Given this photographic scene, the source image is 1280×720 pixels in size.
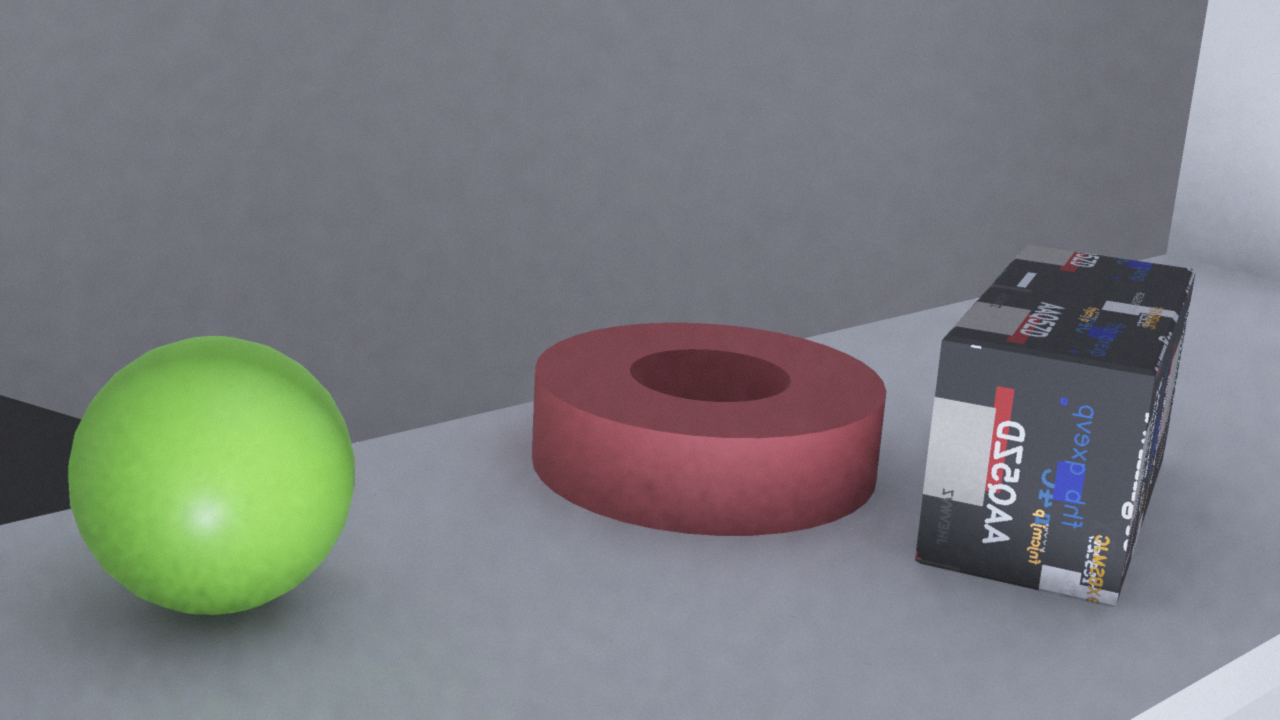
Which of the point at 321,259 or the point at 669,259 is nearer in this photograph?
the point at 669,259

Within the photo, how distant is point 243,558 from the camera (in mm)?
226

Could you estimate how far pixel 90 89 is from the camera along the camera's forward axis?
3.661 m

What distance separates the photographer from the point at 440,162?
322.6 cm

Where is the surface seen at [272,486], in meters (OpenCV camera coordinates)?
(-0.053, 0.018, 0.225)

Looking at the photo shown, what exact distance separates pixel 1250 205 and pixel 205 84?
10.707ft

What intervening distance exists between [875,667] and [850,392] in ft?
0.249

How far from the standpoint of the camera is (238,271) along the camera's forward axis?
140.88 inches

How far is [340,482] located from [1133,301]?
15.0 cm

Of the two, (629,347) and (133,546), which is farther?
(629,347)

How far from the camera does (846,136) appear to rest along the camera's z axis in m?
2.781

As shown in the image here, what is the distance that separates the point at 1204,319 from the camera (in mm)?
438

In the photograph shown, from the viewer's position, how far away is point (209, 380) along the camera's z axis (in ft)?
0.744

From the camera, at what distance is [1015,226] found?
8.773ft

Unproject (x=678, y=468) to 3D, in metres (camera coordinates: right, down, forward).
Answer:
(0.007, 0.019, 0.279)

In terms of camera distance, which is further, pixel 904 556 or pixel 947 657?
pixel 904 556

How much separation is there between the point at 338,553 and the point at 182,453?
0.169ft
